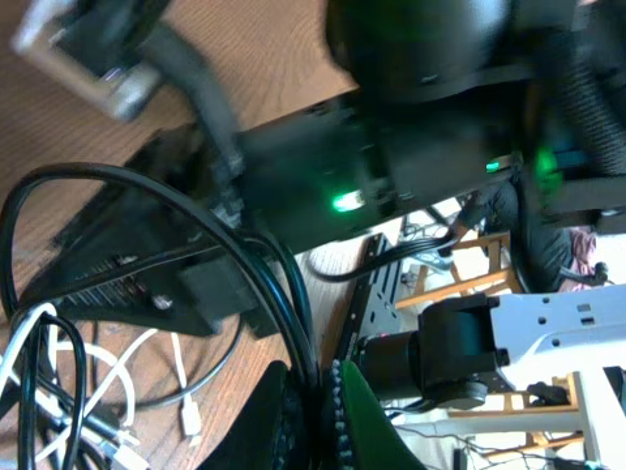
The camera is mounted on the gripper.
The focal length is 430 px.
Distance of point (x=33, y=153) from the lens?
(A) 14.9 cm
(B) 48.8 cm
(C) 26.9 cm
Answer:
C
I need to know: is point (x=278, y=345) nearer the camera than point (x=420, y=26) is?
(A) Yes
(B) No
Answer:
B
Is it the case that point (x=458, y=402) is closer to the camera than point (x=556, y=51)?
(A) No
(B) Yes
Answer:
A
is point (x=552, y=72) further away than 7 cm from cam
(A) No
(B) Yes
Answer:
B
